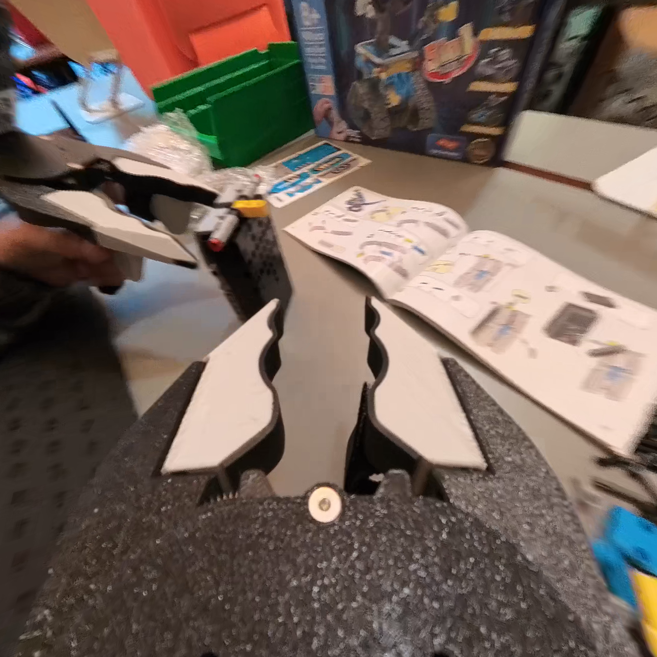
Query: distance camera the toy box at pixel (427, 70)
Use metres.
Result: 0.332 m.
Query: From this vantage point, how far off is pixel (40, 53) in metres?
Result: 1.747 m.
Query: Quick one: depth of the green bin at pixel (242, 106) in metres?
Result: 0.419 m.
